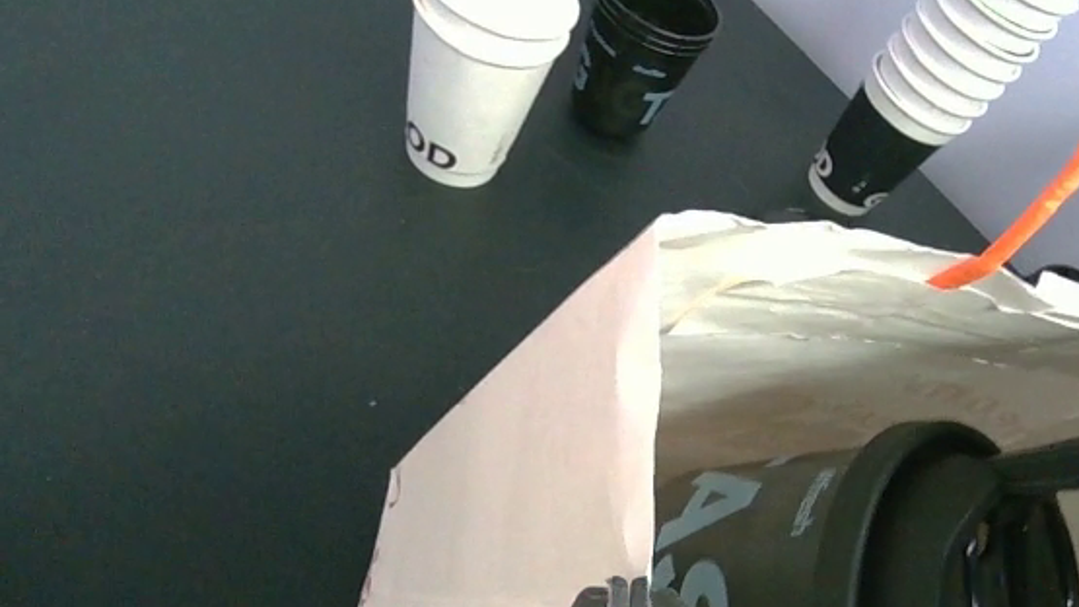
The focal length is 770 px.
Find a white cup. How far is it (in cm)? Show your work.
Location: (494, 6)
Opposite edges: (411, 56), (551, 63)
Size in pixels = sqrt((551 - 411)^2 + (63 - 56)^2) = 140 px
Real size ≈ 7.8 cm
Distance = focal length * real size / size in pixels = 770 * 7.8 / 140 = 42.9 cm
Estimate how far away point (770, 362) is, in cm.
19.9
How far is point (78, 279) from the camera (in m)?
0.362
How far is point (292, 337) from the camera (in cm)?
38.9
